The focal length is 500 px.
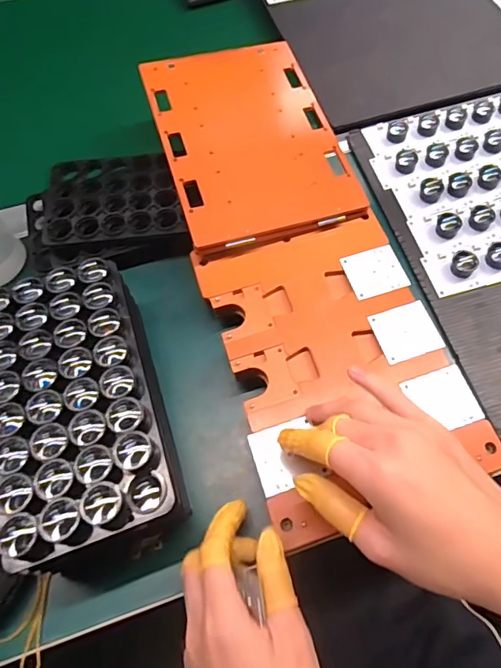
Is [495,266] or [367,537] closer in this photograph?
[367,537]

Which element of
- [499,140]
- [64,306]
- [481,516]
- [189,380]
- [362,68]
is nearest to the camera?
[481,516]

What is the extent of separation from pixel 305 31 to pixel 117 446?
1.951ft

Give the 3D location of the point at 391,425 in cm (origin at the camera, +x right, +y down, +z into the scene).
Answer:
(8.3, 5.3, 29.1)

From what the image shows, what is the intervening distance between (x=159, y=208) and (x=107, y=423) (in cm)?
21.6

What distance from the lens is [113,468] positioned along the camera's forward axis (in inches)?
12.36

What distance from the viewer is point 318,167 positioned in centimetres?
44.9

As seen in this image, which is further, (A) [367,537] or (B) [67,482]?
(B) [67,482]

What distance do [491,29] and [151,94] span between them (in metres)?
0.451

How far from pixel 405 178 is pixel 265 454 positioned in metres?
0.314

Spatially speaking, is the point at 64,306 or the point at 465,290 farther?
the point at 465,290

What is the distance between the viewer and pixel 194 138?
0.459 meters

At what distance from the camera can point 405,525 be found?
0.868ft

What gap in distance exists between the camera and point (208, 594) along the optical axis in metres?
0.303

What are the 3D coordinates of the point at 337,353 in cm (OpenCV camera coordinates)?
(6.8, 1.5, 38.8)

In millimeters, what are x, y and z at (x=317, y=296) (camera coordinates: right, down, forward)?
(56, -32, 411)

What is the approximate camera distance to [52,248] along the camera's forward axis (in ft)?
1.501

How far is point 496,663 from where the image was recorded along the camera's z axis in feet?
1.400

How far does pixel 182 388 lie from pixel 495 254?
0.984ft

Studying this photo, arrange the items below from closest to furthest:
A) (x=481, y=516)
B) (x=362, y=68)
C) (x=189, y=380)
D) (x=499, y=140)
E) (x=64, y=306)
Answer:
(x=481, y=516), (x=64, y=306), (x=189, y=380), (x=499, y=140), (x=362, y=68)

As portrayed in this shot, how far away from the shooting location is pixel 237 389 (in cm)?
42.5

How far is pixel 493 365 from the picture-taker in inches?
15.81

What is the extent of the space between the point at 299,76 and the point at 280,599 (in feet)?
1.523
